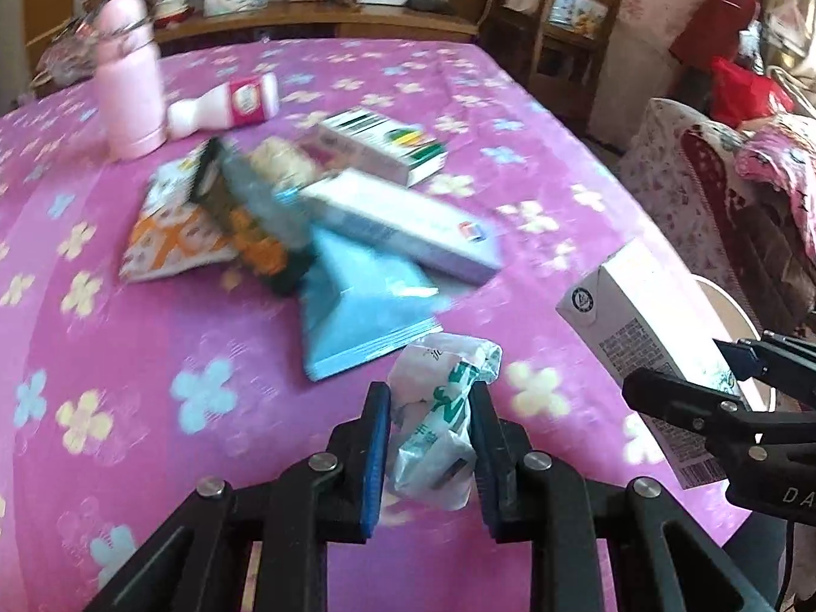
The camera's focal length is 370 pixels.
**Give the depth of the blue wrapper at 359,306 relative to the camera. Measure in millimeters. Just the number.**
180

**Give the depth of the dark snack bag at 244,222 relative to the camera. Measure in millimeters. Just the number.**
168

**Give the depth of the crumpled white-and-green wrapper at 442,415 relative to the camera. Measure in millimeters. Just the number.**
102

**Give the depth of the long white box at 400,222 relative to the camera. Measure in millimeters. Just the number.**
202

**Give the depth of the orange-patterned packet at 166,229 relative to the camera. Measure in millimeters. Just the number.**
187

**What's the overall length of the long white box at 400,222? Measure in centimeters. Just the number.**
12.3

